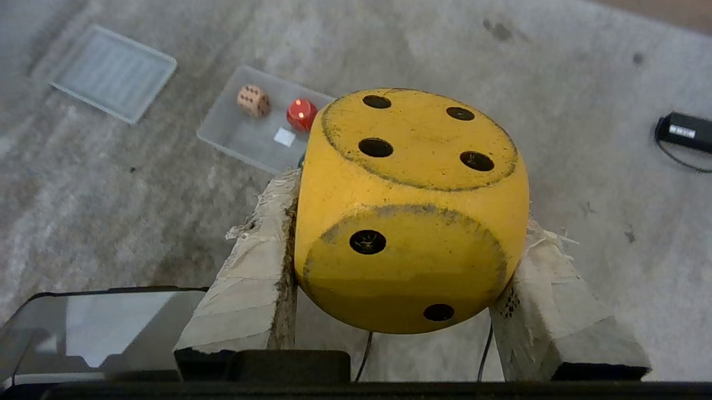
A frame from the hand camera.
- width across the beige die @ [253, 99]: 7.2 centimeters.
